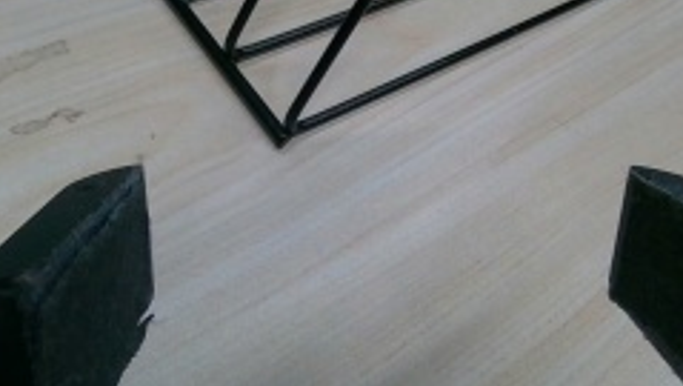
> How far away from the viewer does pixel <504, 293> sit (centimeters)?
The depth is 16.3 cm.
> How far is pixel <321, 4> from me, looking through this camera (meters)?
It's about 0.212 m away.
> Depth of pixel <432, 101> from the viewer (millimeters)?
It's roughly 195 mm from the lens.
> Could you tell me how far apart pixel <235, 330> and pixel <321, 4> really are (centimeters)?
Close to 11.9 cm.
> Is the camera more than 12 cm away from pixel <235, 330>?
Yep.
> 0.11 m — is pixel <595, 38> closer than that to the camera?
Nope.
